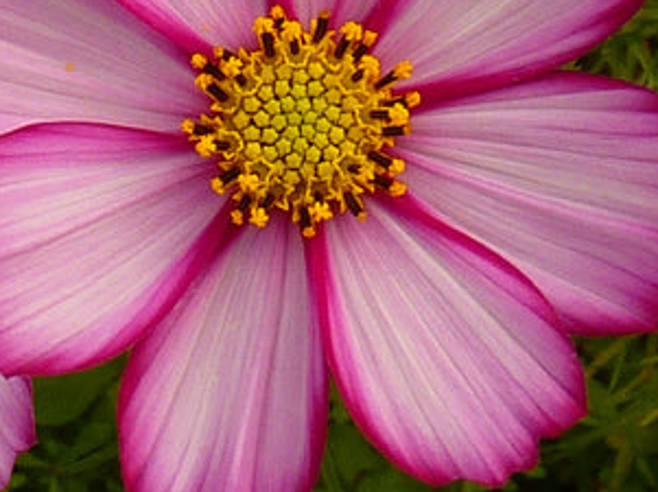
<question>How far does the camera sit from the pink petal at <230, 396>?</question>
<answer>approx. 17.6 cm</answer>
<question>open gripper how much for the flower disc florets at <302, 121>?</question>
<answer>approx. 2.0 cm</answer>
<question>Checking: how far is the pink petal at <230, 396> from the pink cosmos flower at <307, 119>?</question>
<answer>approx. 2.6 cm</answer>
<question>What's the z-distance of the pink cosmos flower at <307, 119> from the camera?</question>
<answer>approx. 18.0 cm</answer>
